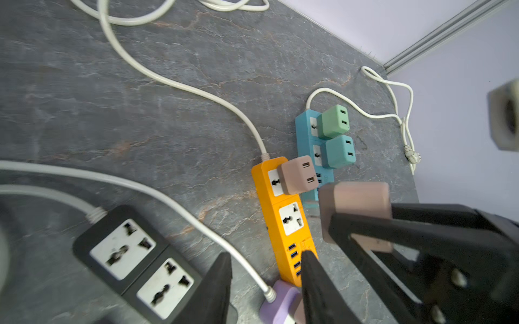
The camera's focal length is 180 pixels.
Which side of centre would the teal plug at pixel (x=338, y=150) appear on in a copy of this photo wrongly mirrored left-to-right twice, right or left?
Right.
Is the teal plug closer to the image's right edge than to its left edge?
Yes.
